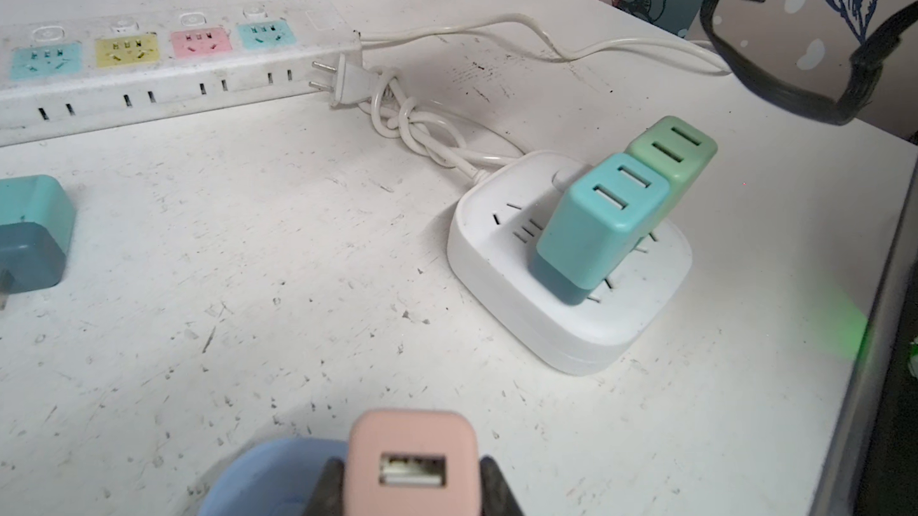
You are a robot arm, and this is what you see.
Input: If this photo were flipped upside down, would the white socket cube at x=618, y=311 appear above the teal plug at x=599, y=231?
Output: Yes.
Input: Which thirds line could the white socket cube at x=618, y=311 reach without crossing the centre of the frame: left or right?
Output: Right.
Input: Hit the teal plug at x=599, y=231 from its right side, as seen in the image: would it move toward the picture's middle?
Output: Yes.
